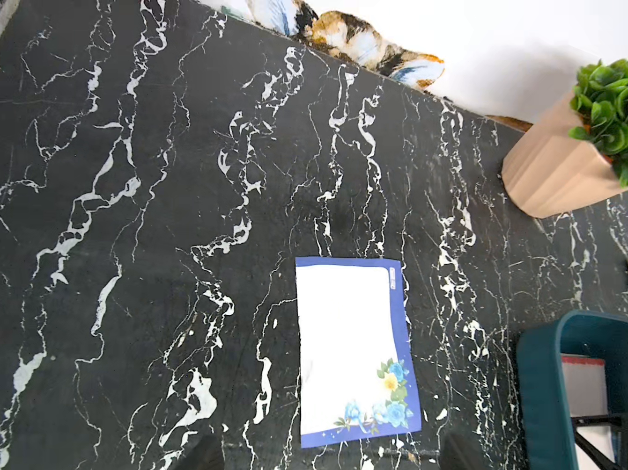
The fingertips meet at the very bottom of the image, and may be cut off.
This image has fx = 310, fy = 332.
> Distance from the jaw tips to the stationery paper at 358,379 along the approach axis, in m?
Something like 0.164 m.
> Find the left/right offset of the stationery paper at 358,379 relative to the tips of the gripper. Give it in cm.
2.3 cm right or so.
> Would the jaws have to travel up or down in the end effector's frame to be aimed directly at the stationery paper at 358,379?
You'd move down.
